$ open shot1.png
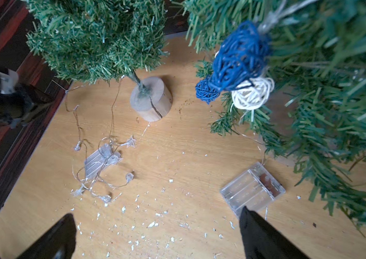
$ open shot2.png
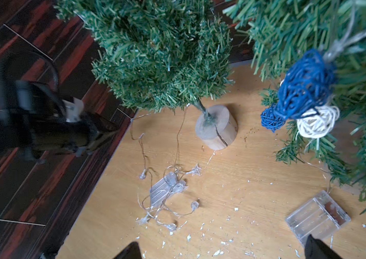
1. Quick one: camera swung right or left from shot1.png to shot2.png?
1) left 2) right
1
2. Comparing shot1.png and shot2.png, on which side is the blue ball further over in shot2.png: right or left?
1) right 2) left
1
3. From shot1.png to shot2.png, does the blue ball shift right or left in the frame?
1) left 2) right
2
